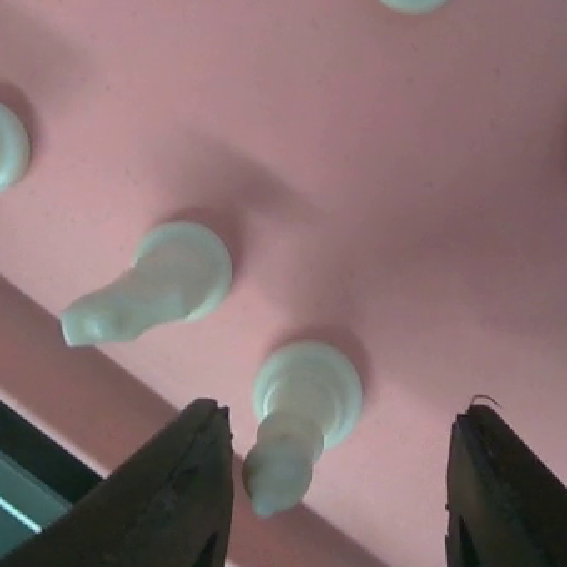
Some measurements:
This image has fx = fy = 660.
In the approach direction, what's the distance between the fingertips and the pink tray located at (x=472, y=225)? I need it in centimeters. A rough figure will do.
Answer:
Only counting the approach direction, the pink tray located at (x=472, y=225) is forward of the fingertip plane by 3 cm.
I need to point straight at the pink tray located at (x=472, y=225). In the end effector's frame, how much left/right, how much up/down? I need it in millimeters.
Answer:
Aligning the claw with the pink tray located at (x=472, y=225) in the tool frame takes 21 mm to the right and 21 mm up.
